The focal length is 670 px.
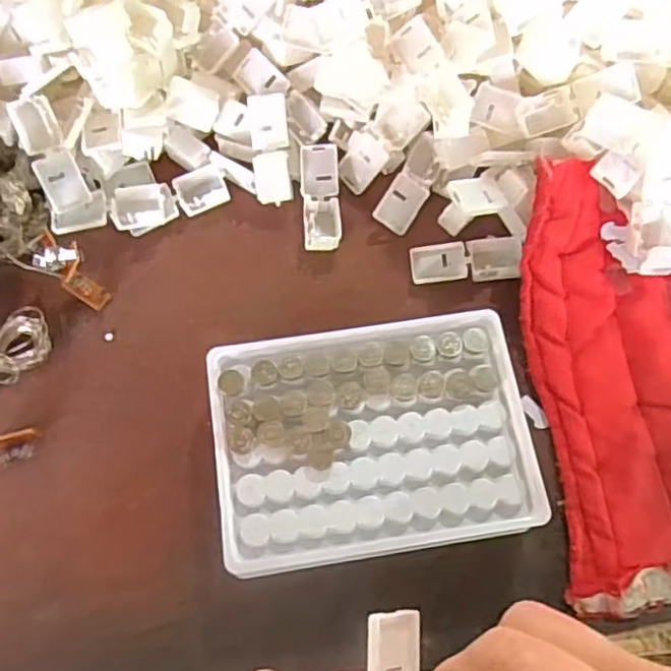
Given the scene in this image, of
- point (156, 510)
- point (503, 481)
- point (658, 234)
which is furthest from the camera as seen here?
point (658, 234)

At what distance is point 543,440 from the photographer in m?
0.314

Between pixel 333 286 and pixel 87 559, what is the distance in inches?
6.73

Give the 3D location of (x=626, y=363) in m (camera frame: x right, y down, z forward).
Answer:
(0.140, 0.013, 0.322)

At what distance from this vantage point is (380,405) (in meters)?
0.288

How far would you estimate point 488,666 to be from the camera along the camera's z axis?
0.169m

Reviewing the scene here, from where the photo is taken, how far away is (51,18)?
0.310 m

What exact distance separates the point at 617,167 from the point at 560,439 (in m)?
0.130

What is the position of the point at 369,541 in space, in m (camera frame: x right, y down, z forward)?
(0.014, 0.083, 0.271)

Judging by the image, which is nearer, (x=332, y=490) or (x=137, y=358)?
(x=332, y=490)

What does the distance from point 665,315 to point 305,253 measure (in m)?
0.181

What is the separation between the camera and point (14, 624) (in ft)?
0.935

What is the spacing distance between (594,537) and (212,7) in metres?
0.314

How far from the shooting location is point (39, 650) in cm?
28.0

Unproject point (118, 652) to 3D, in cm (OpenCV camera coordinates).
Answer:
(-9.1, 13.2, 28.1)

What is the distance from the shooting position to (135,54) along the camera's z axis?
32.7 cm

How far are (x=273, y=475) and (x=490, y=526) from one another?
0.298 ft

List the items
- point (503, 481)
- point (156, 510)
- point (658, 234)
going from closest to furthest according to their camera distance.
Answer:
point (503, 481) < point (156, 510) < point (658, 234)

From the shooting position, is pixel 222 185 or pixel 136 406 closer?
pixel 136 406

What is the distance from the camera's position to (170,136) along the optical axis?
35.6cm

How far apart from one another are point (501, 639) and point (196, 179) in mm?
271

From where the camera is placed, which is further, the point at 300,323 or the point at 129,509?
the point at 300,323

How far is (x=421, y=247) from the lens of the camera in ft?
1.132
